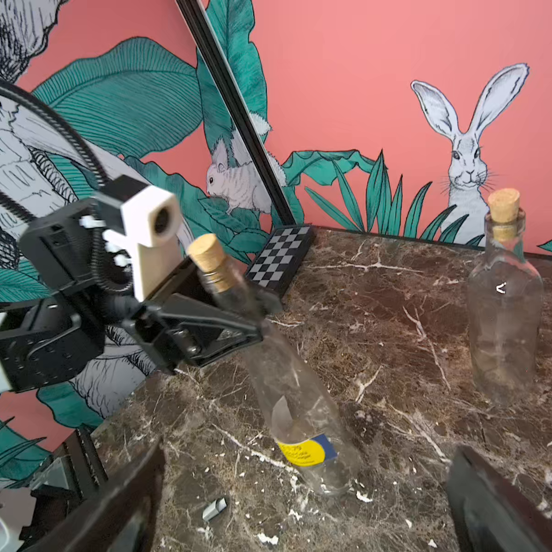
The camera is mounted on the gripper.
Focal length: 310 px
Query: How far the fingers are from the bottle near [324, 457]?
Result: 0.276 m
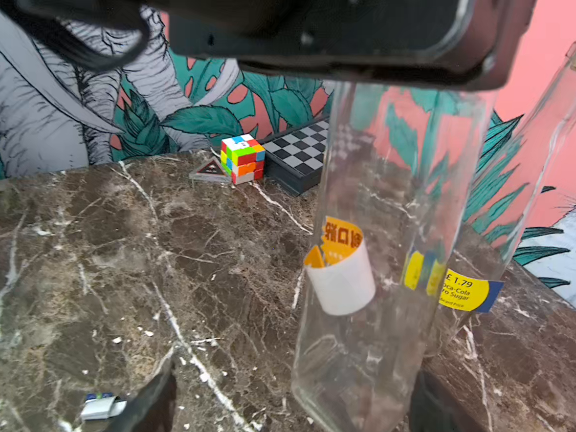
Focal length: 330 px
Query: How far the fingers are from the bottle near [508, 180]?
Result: 0.260 m
